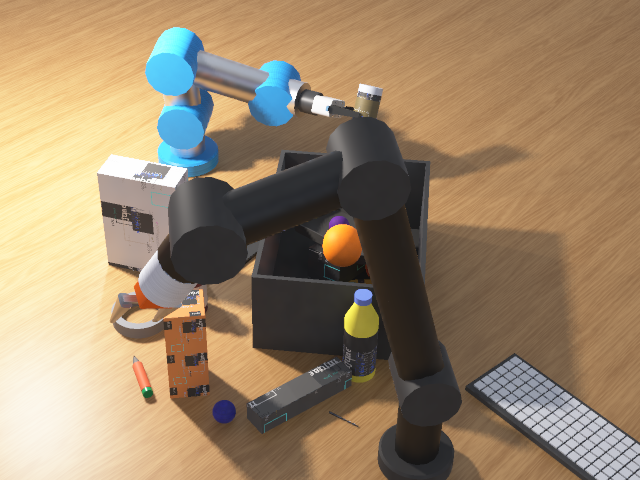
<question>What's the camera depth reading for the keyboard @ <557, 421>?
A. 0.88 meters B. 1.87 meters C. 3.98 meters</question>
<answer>B. 1.87 meters</answer>
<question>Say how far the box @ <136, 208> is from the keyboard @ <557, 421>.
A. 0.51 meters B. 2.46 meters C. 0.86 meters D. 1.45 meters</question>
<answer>C. 0.86 meters</answer>
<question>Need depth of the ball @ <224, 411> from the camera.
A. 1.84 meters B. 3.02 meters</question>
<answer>A. 1.84 meters</answer>
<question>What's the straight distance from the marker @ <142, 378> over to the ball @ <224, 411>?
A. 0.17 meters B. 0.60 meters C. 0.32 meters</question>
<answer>A. 0.17 meters</answer>
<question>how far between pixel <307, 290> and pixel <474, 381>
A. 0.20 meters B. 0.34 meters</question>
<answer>B. 0.34 meters</answer>
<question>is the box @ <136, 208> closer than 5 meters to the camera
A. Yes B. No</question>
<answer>A. Yes</answer>
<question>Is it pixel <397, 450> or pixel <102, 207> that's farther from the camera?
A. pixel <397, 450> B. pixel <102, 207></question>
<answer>B. pixel <102, 207></answer>
